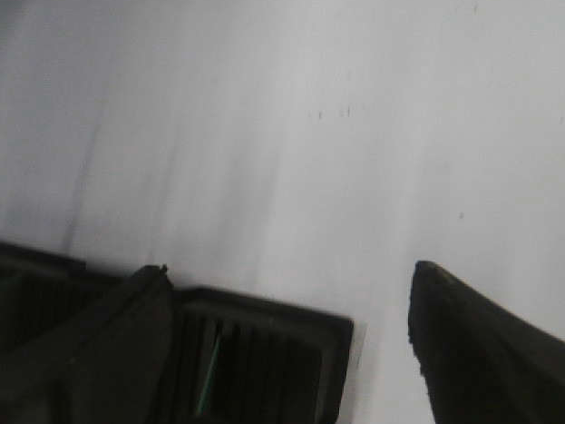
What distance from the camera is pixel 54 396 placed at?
0.066 meters

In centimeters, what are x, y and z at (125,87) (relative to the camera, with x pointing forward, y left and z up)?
(31.1, 11.0, 8.7)

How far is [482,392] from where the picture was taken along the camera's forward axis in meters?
0.080

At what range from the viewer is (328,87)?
10.29 inches

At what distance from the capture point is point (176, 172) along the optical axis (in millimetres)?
289

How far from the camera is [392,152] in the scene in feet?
0.802

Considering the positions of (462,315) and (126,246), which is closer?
(462,315)

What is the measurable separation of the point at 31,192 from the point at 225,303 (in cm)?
17.7

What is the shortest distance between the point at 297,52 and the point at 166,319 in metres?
0.210

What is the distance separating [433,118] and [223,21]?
0.500 ft

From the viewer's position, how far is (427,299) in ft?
0.332

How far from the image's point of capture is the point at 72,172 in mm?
316

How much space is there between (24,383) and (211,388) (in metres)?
0.179

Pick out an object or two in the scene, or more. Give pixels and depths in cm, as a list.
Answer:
- black slotted rack (266, 356): 22.1 cm

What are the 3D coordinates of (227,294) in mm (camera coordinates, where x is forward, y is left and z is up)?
(265, 33, -49)

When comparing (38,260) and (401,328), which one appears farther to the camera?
(38,260)

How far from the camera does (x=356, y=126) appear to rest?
25.3 centimetres

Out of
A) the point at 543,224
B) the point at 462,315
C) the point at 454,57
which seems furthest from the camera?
the point at 454,57
